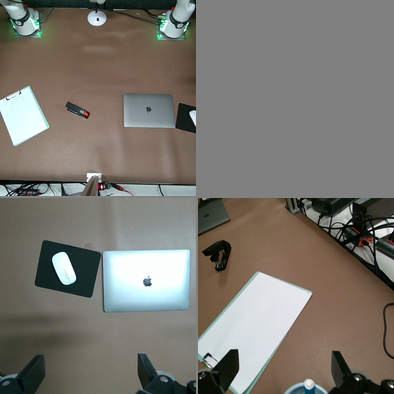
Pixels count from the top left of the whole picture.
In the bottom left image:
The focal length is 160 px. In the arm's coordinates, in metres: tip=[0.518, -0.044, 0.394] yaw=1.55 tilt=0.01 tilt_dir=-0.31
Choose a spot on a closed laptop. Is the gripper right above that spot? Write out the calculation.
Closed laptop: pixel (146, 280)
Where the gripper would land: (99, 304)
Error right in the image: about 0.162 m
Error up in the image: about 0.080 m
Image right, in the arm's axes = (cos(yaw), sin(yaw)) = (cos(1.55), sin(1.55)) = (0.021, 1.000)
Image up, in the arm's axes = (-sin(yaw), cos(yaw)) = (-1.000, 0.021)
Move = error right * image right + error up * image up = 0.162 * (0.021, 1.000) + 0.080 * (-1.000, 0.021) = (-0.077, 0.164) m
New position = tip + move = (0.518, -0.044) + (-0.077, 0.164) = (0.441, 0.120) m
Length of the move = sqrt((-0.077)^2 + 0.164^2) = 0.181 m
Lined up (within 0.02 m)? 0.181 >= 0.02, so no
